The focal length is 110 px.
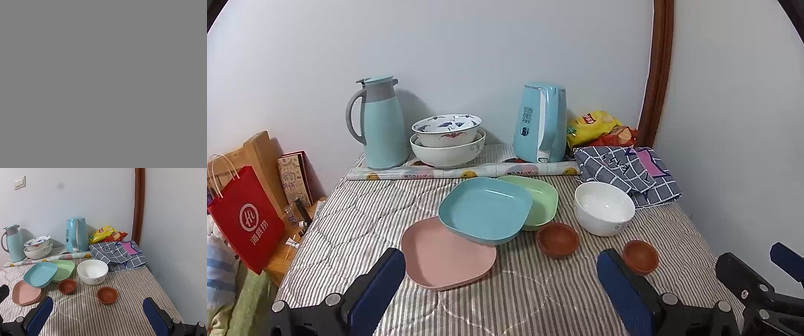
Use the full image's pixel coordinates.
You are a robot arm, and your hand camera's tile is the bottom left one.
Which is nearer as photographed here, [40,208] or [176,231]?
[176,231]

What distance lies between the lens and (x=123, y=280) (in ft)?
1.424

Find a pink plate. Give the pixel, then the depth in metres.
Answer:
[26, 294], 0.323 metres

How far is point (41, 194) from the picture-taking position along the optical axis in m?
0.531

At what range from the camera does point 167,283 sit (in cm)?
49.8

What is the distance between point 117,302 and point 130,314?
6.5 cm

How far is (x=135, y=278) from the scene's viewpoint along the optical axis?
45.1 cm

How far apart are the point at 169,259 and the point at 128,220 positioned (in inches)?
16.67

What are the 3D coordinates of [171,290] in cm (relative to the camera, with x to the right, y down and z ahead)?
(37.4, 19.3, 45.8)

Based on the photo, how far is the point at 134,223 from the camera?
0.765 meters

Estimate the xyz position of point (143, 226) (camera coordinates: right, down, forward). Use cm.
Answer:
(29.0, -19.3, 71.4)

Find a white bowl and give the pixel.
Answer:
(92, 273)

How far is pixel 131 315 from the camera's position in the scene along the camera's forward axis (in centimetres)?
29.0

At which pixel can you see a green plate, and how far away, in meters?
[64,270], 0.477 meters

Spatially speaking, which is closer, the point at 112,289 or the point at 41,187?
the point at 112,289

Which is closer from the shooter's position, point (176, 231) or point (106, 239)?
point (176, 231)

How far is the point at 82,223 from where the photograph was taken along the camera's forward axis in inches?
22.21

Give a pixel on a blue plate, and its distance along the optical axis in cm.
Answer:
[40,275], 38.7 cm

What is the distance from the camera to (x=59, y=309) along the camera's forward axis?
292mm

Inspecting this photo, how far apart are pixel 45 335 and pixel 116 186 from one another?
865 mm

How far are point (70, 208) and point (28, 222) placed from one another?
0.314 meters
